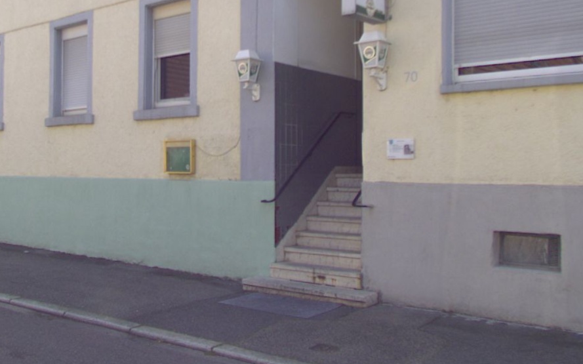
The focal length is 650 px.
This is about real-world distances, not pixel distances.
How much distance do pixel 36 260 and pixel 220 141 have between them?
12.3 feet

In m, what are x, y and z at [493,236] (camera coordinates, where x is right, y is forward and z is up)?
(1.87, 6.70, -0.49)

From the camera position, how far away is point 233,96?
27.8 feet

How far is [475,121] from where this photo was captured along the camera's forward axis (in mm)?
6824

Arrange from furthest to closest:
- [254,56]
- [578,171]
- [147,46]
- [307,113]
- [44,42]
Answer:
[44,42], [147,46], [307,113], [254,56], [578,171]

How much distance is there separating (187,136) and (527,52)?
14.0ft

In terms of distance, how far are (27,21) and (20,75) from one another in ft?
3.15

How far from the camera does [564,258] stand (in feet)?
21.4

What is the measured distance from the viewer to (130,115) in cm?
953

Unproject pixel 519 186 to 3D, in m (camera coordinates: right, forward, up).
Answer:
(2.08, 6.60, -0.03)

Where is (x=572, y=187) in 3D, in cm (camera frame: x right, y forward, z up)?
(244, 636, -4)

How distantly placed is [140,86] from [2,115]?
12.5 feet

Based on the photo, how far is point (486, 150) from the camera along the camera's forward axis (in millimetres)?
6801

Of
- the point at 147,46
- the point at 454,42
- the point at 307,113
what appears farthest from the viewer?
the point at 147,46

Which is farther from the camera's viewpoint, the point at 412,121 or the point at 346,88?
the point at 346,88

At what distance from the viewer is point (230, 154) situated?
334 inches

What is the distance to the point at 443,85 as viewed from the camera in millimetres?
6994

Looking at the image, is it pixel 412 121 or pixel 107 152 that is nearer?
pixel 412 121

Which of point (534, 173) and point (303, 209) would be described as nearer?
point (534, 173)

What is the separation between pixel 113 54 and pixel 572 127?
20.9 feet

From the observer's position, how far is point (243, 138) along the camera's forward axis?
829 centimetres

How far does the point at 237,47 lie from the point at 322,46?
4.13ft

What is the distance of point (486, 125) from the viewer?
6794 mm
